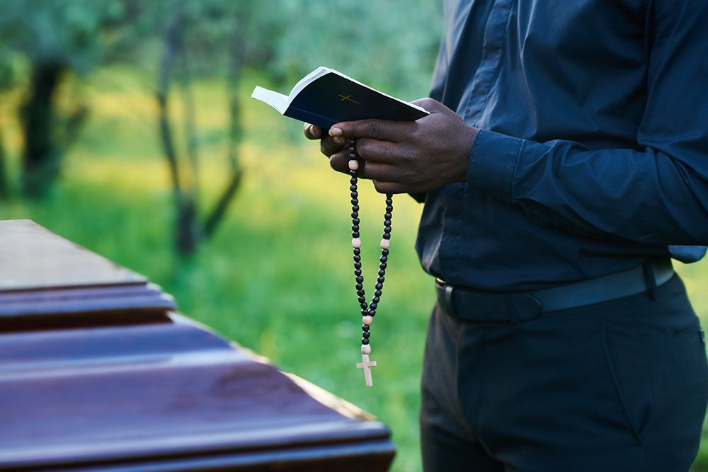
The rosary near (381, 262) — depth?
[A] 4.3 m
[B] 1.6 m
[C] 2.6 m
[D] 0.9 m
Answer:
[B]
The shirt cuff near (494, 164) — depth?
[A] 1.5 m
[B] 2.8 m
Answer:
[A]
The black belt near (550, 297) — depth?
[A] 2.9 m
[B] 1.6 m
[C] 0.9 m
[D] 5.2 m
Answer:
[B]
